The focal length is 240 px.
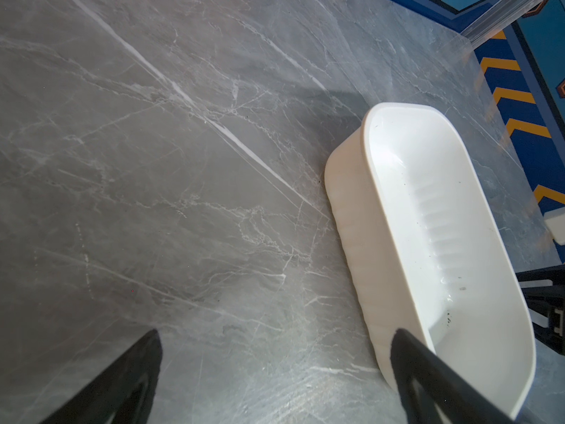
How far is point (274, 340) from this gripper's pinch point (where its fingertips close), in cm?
8.7

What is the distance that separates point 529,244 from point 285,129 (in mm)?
536

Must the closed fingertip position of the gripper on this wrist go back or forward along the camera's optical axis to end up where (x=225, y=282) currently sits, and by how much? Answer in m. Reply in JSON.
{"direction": "forward", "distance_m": 0.072}

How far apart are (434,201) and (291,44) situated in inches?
9.32

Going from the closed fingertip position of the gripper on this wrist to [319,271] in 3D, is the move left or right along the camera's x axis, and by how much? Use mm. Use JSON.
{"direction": "right", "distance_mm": 33}

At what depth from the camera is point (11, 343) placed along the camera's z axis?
112 millimetres

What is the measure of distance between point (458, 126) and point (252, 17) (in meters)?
0.398

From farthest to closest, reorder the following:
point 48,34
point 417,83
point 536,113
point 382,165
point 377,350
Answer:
point 536,113
point 417,83
point 382,165
point 377,350
point 48,34

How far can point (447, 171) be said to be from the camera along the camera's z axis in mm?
267

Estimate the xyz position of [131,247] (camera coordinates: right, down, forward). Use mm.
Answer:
(-92, 20, 144)

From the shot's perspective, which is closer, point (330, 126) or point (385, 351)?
point (385, 351)

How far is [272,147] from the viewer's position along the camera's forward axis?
0.214 metres

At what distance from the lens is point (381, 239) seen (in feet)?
0.565

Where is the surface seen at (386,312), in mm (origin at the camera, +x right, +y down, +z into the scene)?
(79, 72, 183)

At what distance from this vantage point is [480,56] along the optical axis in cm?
62.9

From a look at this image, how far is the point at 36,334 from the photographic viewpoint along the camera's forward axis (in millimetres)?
116

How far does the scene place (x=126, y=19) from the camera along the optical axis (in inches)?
6.92

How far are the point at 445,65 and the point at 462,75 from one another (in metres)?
0.068

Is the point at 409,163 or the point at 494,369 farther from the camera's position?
the point at 409,163

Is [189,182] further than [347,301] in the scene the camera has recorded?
No

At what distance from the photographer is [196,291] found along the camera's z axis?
156 mm

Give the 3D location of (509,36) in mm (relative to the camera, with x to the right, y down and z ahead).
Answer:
(553, -398, 578)

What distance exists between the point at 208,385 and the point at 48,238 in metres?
0.120

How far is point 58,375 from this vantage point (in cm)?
11.7

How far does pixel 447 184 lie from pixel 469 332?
0.152 metres

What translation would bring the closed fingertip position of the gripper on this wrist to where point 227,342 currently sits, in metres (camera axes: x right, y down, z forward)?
(-0.034, 0.032, 0.063)

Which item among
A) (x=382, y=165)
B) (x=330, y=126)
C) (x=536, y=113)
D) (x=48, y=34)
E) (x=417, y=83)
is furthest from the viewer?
(x=536, y=113)
